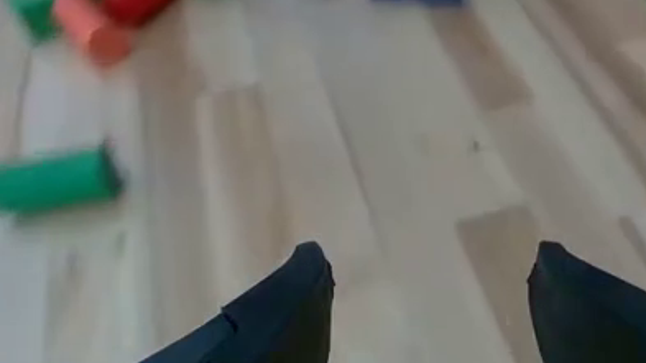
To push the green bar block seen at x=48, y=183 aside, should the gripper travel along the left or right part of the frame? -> left
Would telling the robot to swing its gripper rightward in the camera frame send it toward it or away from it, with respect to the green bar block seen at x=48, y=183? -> away from it
